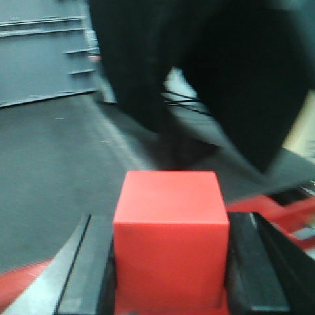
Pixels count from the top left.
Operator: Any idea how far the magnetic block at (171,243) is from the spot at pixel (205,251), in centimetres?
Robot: 1.0 cm
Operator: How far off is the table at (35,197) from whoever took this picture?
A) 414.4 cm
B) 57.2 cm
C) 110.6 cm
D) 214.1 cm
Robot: B)
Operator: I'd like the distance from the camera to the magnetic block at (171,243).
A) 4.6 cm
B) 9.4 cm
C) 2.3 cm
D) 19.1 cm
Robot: B)
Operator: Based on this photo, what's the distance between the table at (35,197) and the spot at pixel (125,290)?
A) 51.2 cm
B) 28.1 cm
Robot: A)
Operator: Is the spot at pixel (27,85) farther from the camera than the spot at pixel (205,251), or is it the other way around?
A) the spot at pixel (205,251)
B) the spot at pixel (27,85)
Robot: B)
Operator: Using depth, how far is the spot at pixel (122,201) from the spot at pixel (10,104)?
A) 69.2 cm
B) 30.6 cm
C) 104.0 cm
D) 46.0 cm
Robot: C)
